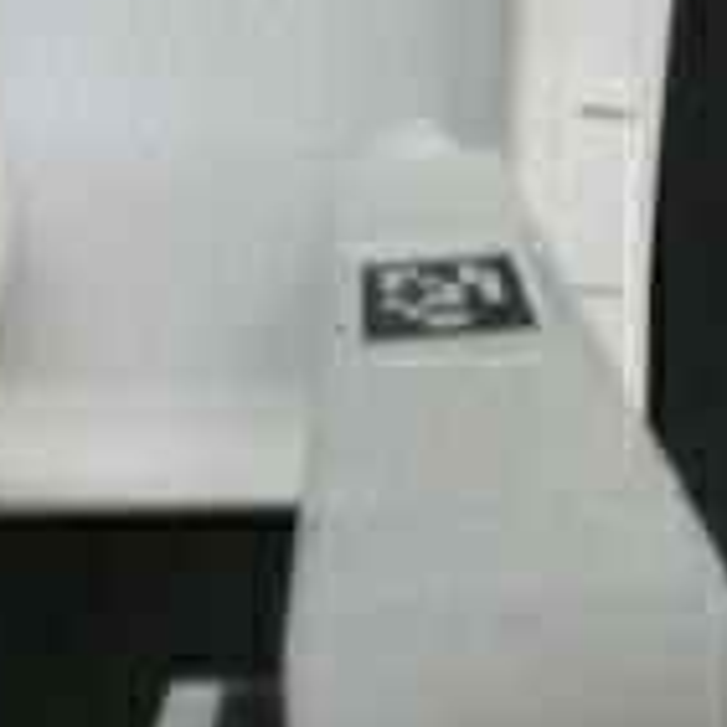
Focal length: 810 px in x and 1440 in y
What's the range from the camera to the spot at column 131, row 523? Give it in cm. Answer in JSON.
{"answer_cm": 19.6}
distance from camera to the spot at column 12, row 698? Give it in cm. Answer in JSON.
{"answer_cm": 20.2}
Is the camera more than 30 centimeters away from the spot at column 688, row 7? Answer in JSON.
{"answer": false}
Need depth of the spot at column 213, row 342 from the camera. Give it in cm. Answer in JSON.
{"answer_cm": 18.7}
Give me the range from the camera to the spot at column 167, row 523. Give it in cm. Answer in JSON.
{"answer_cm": 19.6}
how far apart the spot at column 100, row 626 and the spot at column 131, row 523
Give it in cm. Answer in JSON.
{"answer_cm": 1.6}
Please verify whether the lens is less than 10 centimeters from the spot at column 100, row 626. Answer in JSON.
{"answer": false}
